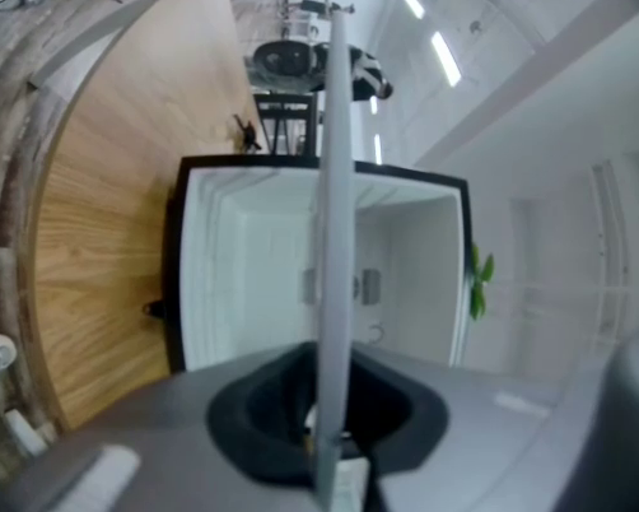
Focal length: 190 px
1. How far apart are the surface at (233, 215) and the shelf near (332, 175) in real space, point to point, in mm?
348 millimeters
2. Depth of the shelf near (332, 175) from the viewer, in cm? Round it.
7 centimeters
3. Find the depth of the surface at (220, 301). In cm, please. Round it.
33 centimeters
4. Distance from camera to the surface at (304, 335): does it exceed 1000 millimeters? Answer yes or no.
No
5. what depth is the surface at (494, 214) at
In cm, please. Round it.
175 centimeters
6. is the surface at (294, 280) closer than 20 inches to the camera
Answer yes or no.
Yes
